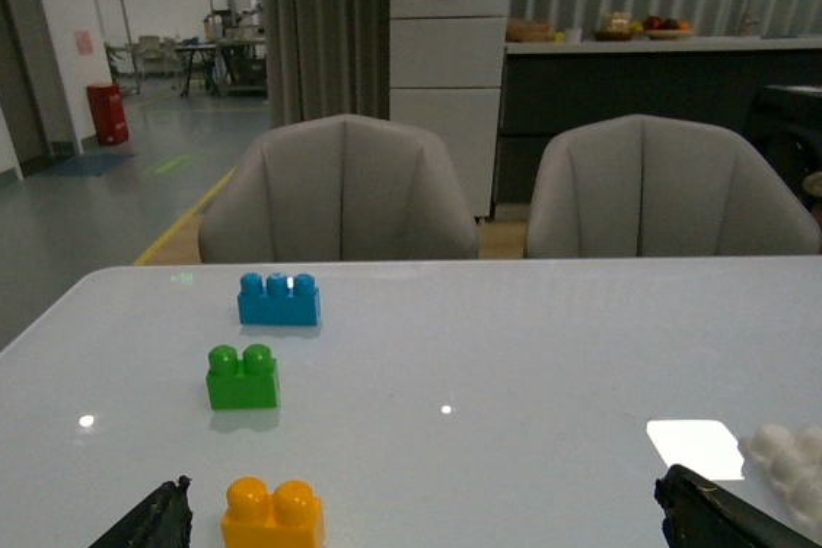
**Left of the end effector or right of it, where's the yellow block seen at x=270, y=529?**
It's left for the yellow block seen at x=270, y=529.

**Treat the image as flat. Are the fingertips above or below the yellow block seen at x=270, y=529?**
The fingertips appear above the yellow block seen at x=270, y=529 in the image.

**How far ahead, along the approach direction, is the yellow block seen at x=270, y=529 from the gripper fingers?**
That'd be 0.191m.

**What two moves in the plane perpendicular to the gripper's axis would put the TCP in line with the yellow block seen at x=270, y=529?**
Go 0.064m left and 0.221m down.

